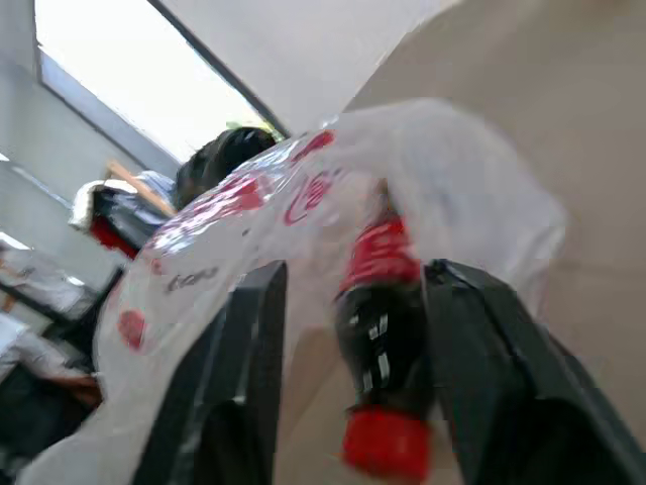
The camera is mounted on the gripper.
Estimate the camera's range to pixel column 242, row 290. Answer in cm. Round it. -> It's 8 centimeters away.
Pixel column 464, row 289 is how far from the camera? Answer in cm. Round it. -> It's about 8 centimeters away.
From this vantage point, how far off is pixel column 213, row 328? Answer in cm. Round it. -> Around 7 centimeters.
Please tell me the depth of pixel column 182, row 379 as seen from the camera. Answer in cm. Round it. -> It's 7 centimeters away.
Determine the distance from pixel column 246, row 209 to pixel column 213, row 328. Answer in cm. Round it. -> That's roughly 14 centimeters.
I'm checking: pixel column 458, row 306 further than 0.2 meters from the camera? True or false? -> false
